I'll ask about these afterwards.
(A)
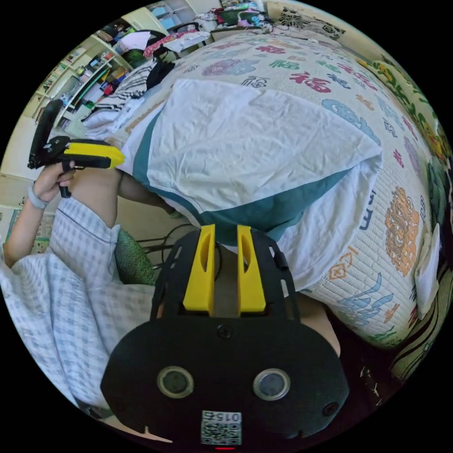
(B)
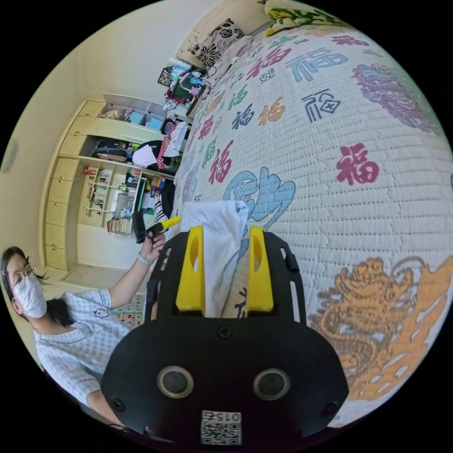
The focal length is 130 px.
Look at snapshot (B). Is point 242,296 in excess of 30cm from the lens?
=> nope
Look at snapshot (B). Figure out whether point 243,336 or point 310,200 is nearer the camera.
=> point 243,336
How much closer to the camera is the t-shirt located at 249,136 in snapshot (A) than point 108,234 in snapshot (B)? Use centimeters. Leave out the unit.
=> 174.4
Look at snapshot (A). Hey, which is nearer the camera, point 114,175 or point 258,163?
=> point 258,163
